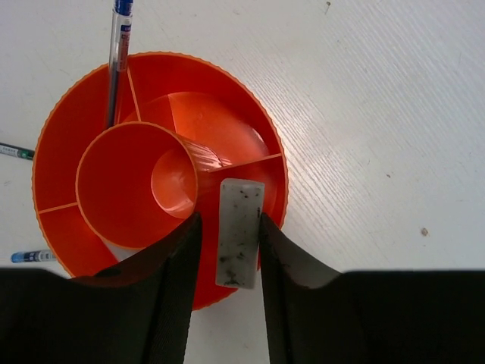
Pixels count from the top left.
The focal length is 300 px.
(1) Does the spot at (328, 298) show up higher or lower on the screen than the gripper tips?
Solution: lower
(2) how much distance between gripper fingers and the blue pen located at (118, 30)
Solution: about 108 mm
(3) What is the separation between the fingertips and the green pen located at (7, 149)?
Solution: about 243 mm
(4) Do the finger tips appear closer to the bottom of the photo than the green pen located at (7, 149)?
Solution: yes
